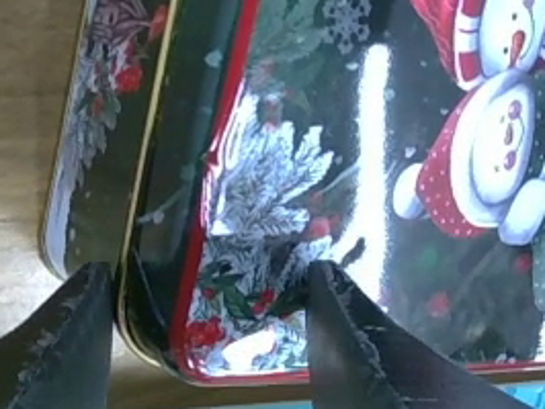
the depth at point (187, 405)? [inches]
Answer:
9 in
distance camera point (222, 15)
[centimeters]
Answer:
14 cm
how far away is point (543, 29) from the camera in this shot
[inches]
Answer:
7 in
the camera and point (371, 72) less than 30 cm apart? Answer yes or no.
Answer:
Yes
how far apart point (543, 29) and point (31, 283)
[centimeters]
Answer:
13 cm
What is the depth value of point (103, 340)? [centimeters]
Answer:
13 cm
